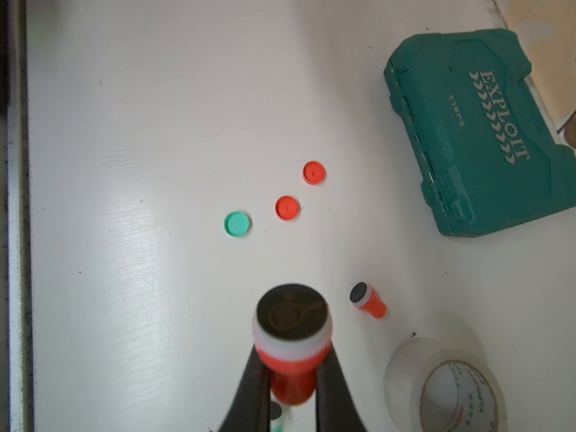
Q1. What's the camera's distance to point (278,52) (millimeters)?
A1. Looks like 323 millimetres.

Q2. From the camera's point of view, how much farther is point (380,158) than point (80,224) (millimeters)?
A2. Around 63 millimetres, I think.

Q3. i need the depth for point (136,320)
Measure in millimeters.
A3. It's roughly 238 millimetres from the lens.

